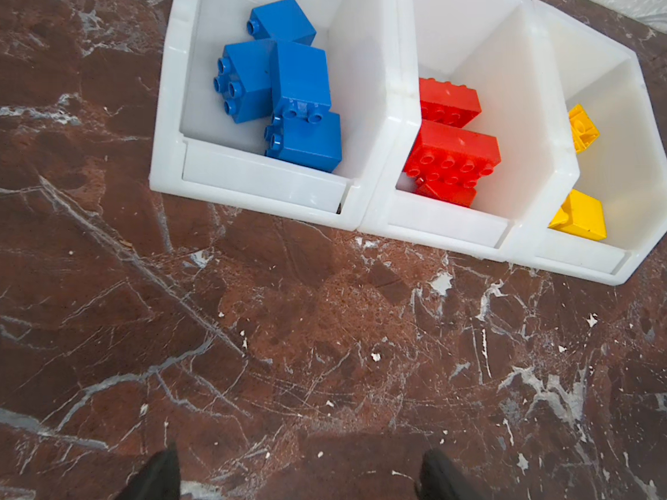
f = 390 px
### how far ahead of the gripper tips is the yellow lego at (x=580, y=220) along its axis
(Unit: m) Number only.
0.224

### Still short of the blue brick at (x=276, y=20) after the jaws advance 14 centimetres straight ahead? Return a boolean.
True

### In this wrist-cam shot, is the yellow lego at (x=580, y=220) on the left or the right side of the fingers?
right

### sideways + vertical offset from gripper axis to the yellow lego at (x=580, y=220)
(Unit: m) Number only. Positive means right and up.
(0.228, -0.032)

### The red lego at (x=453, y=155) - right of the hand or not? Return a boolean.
True

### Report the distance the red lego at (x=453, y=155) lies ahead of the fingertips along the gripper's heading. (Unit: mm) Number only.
196

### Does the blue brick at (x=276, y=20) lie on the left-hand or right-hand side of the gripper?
left

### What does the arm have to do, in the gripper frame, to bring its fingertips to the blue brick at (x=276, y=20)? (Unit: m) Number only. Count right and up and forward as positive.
(-0.013, 0.100, 0.253)

